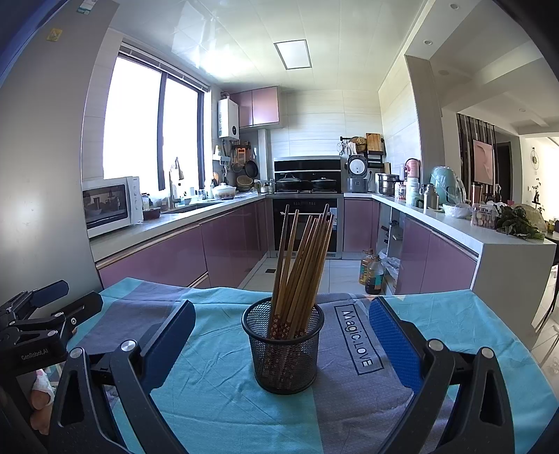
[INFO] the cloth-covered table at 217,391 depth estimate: 0.7ft
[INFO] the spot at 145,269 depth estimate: 2.5ft
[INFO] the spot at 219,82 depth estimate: 6.7ft
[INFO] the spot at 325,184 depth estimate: 8.2ft
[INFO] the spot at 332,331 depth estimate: 1.1ft
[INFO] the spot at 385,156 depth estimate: 8.1ft
